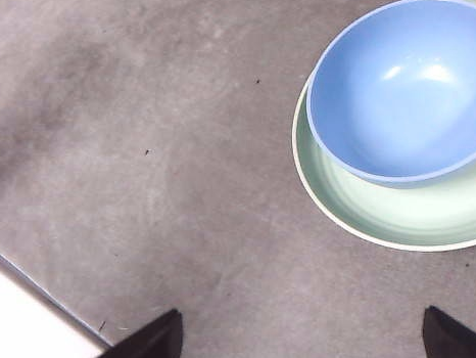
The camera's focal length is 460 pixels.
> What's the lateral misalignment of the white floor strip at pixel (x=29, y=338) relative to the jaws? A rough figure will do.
Left: 9 inches.
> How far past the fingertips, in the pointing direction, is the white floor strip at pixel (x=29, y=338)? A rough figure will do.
Approx. 9 inches.
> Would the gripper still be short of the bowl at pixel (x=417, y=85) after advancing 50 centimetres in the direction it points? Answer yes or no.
No.
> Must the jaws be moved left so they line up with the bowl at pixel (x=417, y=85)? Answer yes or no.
No.
